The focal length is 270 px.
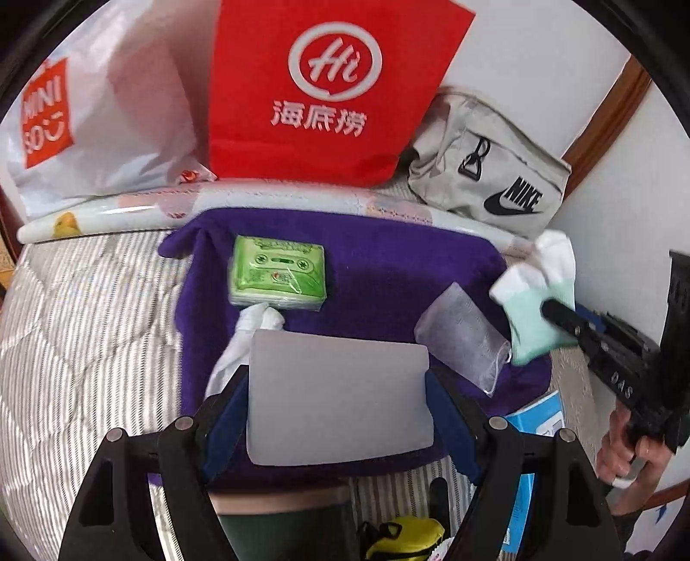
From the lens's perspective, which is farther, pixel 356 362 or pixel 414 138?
pixel 414 138

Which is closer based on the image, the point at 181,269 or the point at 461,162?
the point at 181,269

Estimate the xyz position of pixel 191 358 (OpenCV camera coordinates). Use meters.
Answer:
(-0.093, 0.037, 0.144)

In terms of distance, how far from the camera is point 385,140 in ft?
0.844

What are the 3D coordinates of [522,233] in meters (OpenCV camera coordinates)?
(0.305, -0.112, 0.357)

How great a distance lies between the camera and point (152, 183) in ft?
0.624

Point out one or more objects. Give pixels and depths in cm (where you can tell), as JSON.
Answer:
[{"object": "white Miniso bag", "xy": [86, 116]}, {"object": "white knotted cloth", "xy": [241, 341], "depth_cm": 16.6}, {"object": "red paper bag", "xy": [332, 86], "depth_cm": 18.9}, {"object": "clear pouch", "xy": [461, 341]}, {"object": "rolled sheet", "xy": [129, 211], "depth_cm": 17.6}, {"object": "purple towel", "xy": [379, 267], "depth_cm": 26.0}]

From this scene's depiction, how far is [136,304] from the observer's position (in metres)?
0.175

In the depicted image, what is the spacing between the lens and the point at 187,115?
0.190m

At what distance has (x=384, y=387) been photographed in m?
0.106

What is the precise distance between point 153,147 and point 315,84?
16.3 cm

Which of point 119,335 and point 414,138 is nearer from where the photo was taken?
point 119,335

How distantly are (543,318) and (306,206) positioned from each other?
22.8 cm

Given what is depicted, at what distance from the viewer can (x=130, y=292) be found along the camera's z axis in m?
0.177

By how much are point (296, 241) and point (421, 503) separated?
0.255m

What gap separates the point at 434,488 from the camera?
17.6cm

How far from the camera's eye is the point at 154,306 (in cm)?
18.0

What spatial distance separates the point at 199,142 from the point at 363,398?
0.304 meters
